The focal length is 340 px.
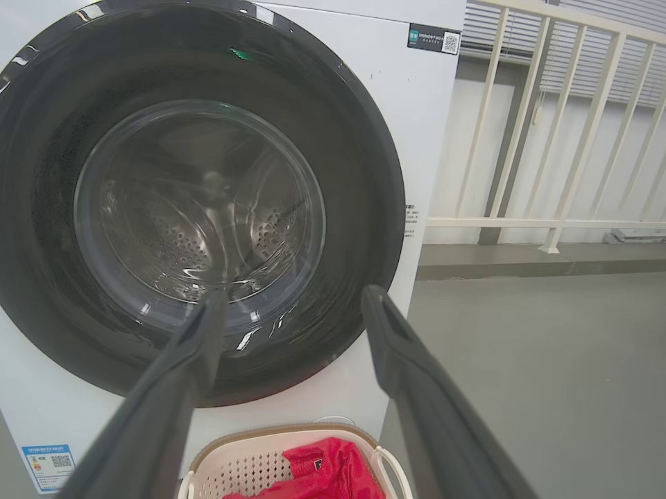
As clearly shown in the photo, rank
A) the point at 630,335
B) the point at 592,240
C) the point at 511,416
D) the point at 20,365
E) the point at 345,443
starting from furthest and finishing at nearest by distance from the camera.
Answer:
1. the point at 592,240
2. the point at 630,335
3. the point at 511,416
4. the point at 345,443
5. the point at 20,365

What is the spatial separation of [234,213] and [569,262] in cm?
186.8

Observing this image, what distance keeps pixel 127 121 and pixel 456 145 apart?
1544mm

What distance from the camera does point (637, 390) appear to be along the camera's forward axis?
0.98m

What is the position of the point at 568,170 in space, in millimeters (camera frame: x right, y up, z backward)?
(1185, 398, -1827)

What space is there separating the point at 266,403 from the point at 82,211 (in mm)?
388

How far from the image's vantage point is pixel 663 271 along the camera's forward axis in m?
1.98

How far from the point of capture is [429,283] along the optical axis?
154.2cm

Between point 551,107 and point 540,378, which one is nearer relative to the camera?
point 540,378

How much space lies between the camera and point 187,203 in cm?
44.6

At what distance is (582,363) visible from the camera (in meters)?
1.08

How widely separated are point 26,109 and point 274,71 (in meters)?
0.25

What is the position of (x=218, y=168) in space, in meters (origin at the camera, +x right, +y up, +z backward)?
(-0.148, 0.106, -0.433)

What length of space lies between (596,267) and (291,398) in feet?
6.30

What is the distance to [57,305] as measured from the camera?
36.0 centimetres

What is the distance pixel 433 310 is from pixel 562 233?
3.802 ft

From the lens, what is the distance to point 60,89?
30.4cm

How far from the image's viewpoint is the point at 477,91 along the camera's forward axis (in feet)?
5.17

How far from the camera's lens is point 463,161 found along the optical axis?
1.68 meters

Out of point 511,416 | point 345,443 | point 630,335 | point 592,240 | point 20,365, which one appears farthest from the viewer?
point 592,240

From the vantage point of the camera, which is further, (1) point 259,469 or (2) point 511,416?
(2) point 511,416

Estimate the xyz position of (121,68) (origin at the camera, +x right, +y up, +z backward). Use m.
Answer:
(-0.209, 0.181, -0.318)
